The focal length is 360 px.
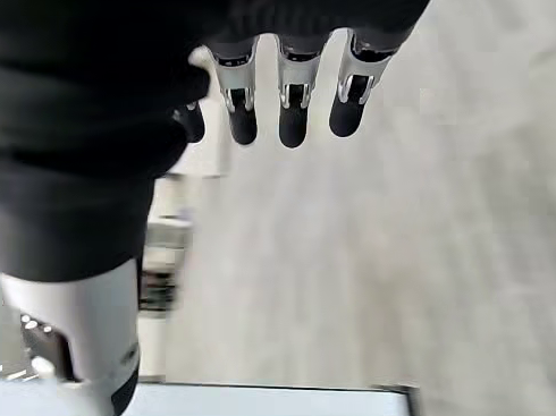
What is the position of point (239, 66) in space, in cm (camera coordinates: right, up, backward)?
(-1.5, 5.4, -13.9)

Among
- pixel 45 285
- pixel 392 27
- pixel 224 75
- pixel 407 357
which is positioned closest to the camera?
pixel 45 285

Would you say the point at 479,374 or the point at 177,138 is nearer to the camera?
the point at 177,138

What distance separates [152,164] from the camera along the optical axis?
0.062 m

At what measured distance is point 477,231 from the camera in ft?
2.756

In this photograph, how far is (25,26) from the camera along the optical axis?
42 millimetres

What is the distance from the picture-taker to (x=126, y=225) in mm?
64

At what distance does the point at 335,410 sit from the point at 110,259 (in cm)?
90.8

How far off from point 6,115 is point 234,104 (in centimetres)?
12.5

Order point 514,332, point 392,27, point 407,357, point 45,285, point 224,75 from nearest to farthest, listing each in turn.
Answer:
point 45,285 → point 392,27 → point 224,75 → point 514,332 → point 407,357

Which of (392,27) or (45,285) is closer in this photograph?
(45,285)

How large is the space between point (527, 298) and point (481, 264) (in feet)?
0.387

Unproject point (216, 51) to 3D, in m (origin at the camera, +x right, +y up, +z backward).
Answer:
(-0.020, 0.051, -0.119)

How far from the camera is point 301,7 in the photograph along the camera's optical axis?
0.240 ft

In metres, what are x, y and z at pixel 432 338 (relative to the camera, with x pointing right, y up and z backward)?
(0.378, -0.321, -0.881)

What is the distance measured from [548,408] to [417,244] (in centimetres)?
45.4

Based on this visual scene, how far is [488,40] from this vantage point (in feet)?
3.077

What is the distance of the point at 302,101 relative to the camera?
0.167 metres

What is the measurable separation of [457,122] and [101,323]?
1.045 meters

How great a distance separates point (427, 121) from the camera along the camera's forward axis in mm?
1068

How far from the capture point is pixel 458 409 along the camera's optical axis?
781 mm
